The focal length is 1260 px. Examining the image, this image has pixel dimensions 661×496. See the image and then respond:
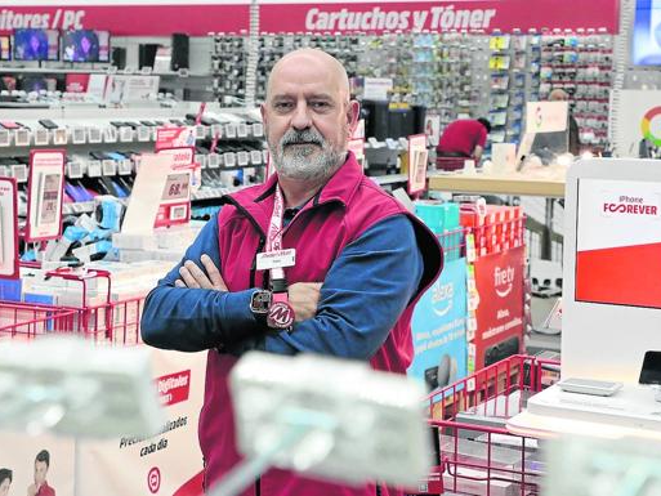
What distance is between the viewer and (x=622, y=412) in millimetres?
2406

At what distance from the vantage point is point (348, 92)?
248cm

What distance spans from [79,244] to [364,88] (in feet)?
29.0

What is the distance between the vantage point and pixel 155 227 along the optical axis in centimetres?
482

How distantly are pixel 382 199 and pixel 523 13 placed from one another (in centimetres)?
1051

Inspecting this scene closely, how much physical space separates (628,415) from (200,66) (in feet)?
46.9

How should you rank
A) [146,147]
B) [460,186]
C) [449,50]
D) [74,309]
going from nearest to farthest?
[74,309] → [460,186] → [146,147] → [449,50]

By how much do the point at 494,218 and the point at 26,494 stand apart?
3078mm

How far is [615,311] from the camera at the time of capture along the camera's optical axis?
2656mm

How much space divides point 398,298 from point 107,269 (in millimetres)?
1702

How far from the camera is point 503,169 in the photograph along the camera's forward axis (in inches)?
294

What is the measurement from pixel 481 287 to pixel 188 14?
1003 cm

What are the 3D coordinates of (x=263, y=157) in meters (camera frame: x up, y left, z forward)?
(0.66, 0.49, 9.21)

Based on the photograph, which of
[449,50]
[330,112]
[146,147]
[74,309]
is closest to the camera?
[330,112]

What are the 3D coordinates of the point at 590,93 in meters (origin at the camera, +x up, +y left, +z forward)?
(1.61, -2.71, 13.11)

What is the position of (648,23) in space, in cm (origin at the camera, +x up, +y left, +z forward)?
(207, -294, 1162)

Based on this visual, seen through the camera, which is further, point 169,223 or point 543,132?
point 543,132

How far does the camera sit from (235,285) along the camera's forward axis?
2451 millimetres

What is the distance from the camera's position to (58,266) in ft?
12.6

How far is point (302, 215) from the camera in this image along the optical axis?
237 centimetres

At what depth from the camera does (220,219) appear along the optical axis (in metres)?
2.53

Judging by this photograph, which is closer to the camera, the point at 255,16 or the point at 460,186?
the point at 460,186

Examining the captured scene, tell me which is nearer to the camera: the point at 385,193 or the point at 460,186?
the point at 385,193
